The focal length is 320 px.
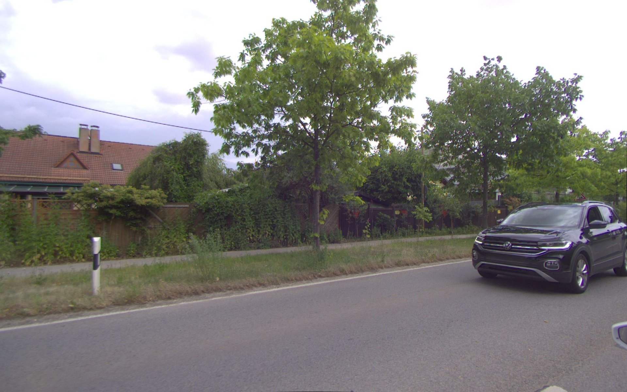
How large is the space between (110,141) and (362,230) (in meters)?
27.9

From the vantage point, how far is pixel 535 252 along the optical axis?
5979mm

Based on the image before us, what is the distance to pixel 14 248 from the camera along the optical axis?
9788 millimetres

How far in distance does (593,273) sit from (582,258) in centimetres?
45

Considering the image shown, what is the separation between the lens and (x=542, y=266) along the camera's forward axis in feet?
19.6

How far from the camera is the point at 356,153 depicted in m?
11.9

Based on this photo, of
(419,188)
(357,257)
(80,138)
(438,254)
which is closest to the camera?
(357,257)

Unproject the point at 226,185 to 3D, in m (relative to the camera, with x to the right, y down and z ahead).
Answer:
(-4.03, -0.56, 14.55)

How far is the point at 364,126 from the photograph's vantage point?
28.1ft

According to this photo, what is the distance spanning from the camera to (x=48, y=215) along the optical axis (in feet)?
34.4

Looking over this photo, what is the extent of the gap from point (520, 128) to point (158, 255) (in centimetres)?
1402

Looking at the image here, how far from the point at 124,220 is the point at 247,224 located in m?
4.68

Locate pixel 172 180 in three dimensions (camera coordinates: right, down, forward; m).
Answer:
(-6.52, -0.80, 14.65)

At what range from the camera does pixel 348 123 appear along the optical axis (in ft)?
32.5

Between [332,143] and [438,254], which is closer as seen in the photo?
[438,254]

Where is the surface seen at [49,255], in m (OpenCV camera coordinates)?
(-8.39, 1.73, 10.12)

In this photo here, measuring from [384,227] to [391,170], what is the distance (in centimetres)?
366

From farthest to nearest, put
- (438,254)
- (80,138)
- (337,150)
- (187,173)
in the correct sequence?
(80,138)
(187,173)
(337,150)
(438,254)

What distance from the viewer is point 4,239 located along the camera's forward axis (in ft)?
32.6

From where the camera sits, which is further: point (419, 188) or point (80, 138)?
point (80, 138)

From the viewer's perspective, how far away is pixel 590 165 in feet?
54.2

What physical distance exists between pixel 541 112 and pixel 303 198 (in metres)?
10.7

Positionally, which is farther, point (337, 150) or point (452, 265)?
point (337, 150)
